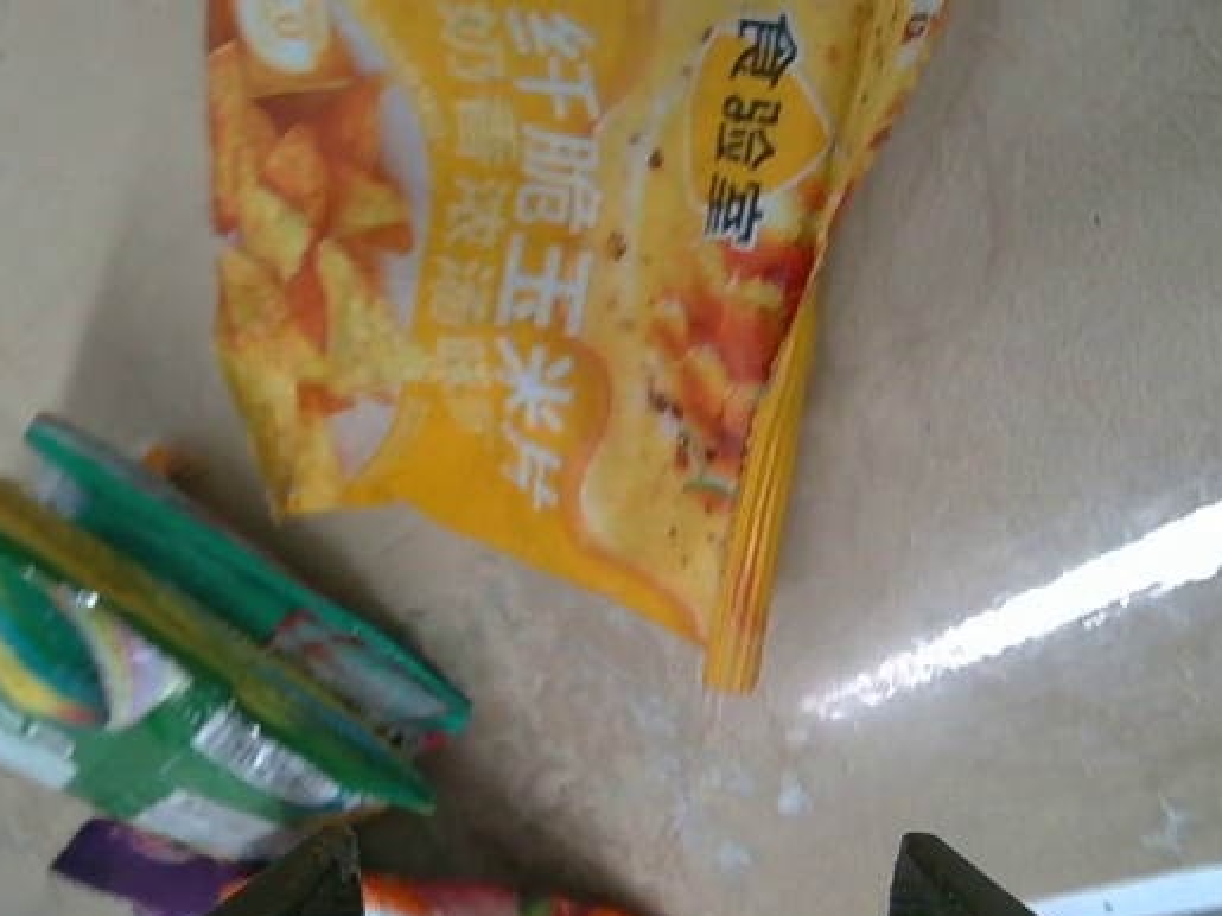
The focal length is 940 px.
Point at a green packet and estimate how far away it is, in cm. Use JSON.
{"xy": [91, 485], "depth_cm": 23.5}
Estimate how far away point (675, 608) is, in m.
0.182
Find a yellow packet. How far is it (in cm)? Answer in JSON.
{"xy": [527, 226], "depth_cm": 16.6}
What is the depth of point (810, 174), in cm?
13.5
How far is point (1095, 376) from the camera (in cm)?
14.7
